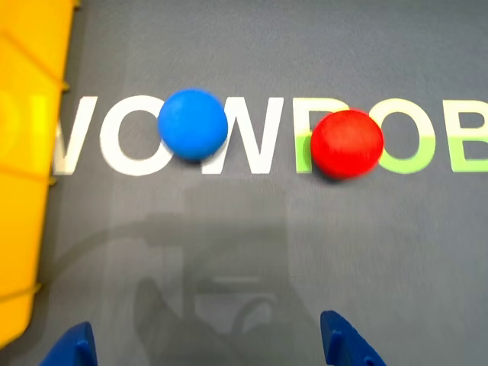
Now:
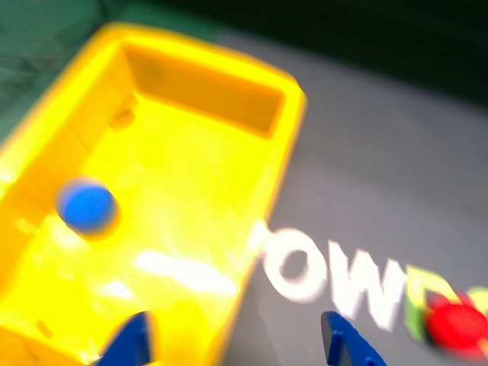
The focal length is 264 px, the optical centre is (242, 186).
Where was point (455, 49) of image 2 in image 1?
out of view
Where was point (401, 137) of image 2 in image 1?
out of view
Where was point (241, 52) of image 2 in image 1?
out of view
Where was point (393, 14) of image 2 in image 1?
out of view
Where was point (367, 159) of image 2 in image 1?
out of view
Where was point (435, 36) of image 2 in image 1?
out of view
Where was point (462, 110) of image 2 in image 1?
out of view
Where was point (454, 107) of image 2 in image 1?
out of view
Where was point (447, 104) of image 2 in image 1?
out of view
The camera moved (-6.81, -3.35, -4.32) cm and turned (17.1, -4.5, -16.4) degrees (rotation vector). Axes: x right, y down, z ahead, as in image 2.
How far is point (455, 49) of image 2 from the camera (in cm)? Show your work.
Match in image 1: out of view, so can't triangulate
Estimated depth ~ 25.8 cm
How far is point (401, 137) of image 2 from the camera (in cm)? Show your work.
Match in image 1: out of view, so can't triangulate
Estimated depth ~ 24.3 cm
